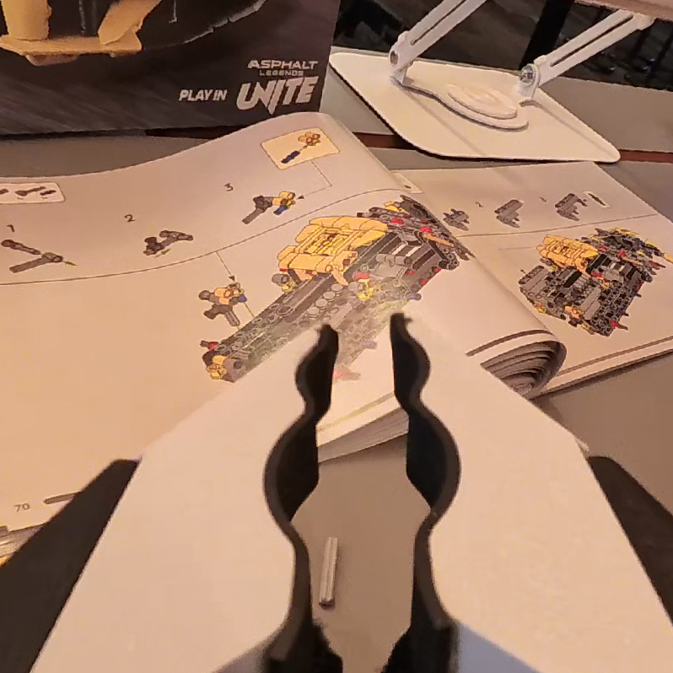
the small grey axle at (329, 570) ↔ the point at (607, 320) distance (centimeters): 24
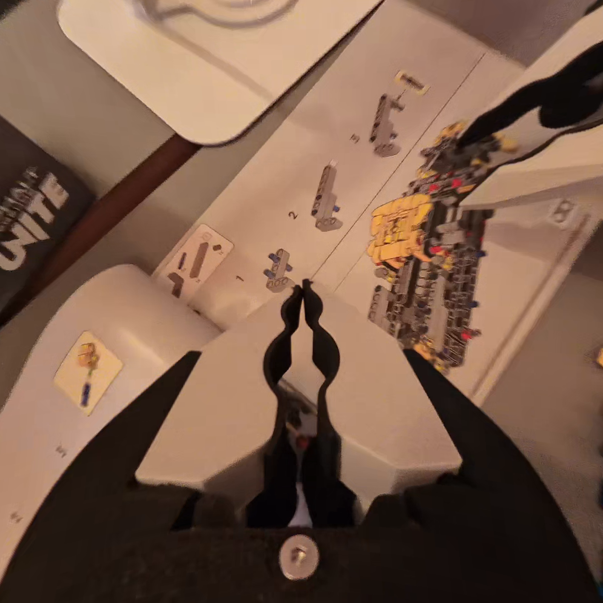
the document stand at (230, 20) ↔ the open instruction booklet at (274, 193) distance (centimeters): 12
